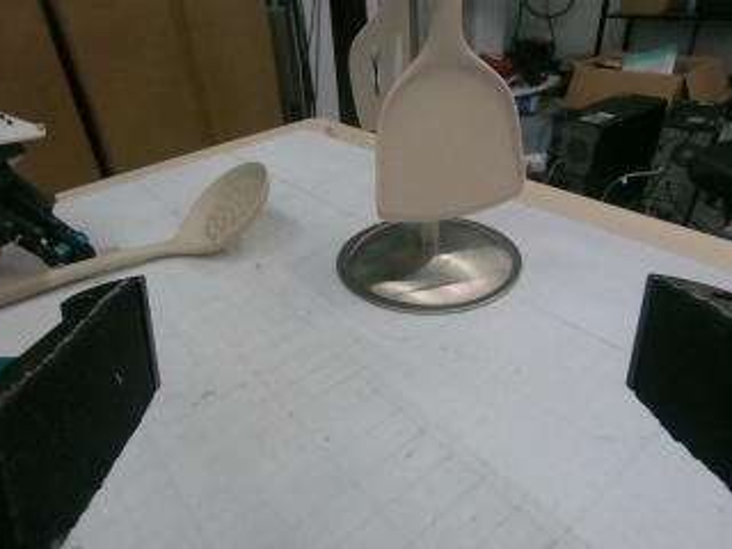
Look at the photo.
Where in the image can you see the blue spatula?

not in frame

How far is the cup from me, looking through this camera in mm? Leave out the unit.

no cup visible

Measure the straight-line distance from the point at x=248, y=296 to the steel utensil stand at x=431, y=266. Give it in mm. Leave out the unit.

145

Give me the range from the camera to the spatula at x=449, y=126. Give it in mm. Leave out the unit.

305

